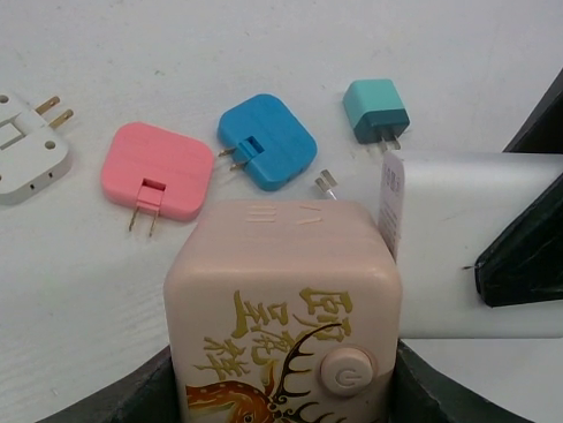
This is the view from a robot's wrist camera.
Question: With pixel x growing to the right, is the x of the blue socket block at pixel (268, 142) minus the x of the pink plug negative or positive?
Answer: Positive

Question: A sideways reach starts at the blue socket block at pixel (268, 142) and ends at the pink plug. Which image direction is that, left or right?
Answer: Left

